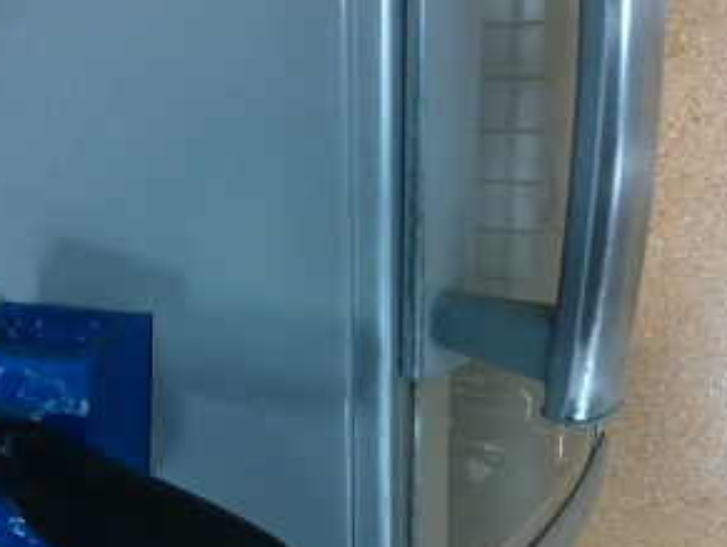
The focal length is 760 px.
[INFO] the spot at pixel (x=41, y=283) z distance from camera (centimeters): 21.7
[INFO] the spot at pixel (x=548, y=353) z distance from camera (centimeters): 16.1
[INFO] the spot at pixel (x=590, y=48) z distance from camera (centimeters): 14.3
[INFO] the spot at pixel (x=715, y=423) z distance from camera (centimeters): 39.1
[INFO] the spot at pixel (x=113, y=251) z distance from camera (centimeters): 20.5
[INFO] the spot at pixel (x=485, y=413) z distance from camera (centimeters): 29.7
